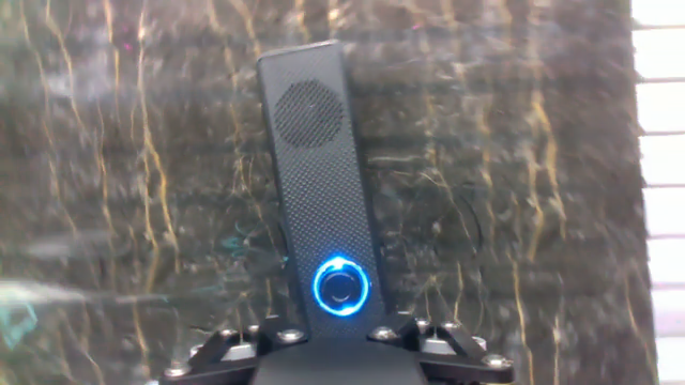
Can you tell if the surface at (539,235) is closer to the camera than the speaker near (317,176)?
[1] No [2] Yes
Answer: [1] No
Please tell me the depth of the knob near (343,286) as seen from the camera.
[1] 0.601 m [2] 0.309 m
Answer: [2] 0.309 m
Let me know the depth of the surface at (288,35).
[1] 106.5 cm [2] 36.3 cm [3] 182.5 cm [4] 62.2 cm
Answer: [2] 36.3 cm
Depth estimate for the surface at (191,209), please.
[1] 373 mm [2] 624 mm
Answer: [1] 373 mm
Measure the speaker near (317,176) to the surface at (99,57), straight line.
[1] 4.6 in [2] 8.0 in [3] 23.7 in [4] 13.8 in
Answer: [2] 8.0 in
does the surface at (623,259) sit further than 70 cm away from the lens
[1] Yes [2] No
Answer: [2] No
